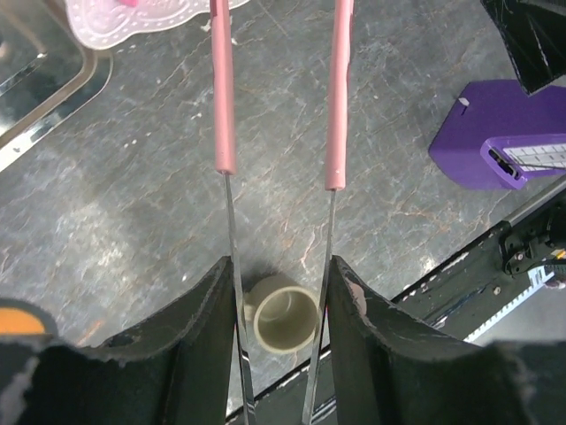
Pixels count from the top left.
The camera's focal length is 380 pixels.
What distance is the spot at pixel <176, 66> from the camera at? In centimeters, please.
~32.9 cm
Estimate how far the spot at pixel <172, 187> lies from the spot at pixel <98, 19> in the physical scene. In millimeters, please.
~142 mm
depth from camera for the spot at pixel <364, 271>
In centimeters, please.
~43.8 cm
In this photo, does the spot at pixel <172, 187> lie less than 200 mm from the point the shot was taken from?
No
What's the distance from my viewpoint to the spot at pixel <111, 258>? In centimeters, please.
~33.8 cm
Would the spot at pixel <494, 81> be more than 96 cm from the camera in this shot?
No
